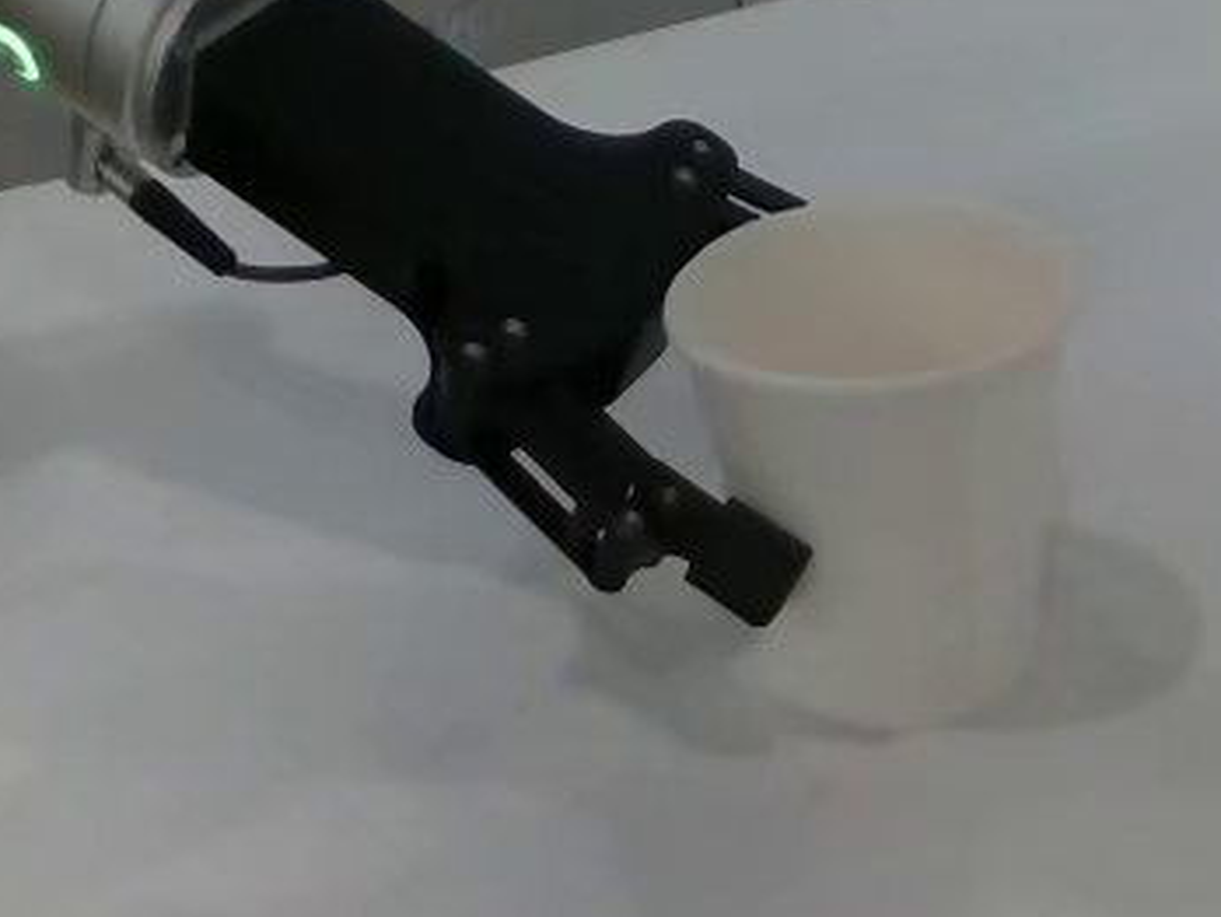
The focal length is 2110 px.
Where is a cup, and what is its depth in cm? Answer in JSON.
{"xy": [886, 456], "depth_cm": 35.5}
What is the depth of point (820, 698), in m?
0.40
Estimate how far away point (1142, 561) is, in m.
0.44
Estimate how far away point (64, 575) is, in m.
0.48
